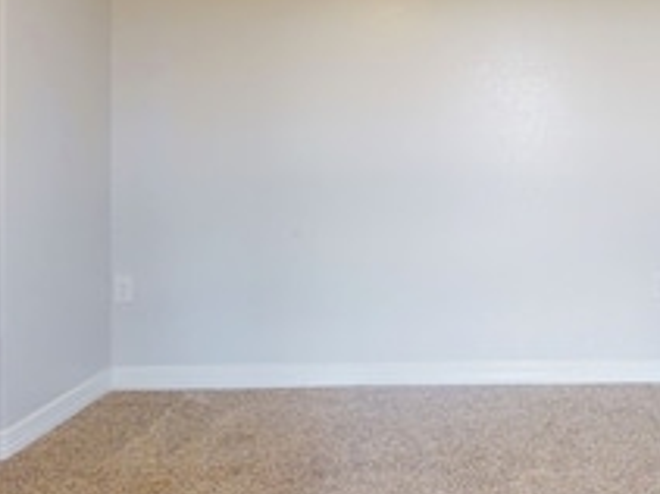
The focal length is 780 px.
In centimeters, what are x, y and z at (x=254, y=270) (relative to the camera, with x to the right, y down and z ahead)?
(-29, 8, 375)

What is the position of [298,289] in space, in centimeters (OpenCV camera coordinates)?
(-10, 17, 373)

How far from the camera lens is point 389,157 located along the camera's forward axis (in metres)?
3.56

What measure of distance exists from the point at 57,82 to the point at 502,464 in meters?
2.25

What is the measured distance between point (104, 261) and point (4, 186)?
764 mm

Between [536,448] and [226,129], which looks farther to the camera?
[226,129]

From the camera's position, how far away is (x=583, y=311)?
11.4 feet

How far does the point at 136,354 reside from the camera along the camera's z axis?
3.90 metres

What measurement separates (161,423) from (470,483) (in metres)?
1.35

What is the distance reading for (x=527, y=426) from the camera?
305cm

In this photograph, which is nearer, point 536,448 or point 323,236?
point 536,448

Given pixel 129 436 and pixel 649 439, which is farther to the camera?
pixel 129 436

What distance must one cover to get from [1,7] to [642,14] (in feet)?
8.31

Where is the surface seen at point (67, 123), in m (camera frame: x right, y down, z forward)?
(-1.00, -0.53, 3.47)

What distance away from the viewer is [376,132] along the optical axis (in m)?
3.55

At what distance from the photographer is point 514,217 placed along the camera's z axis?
3.48 metres

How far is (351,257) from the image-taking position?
144 inches

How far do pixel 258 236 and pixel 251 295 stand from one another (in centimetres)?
27

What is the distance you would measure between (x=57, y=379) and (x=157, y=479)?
0.82 meters

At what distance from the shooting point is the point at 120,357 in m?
3.92

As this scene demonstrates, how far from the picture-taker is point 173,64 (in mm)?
3694
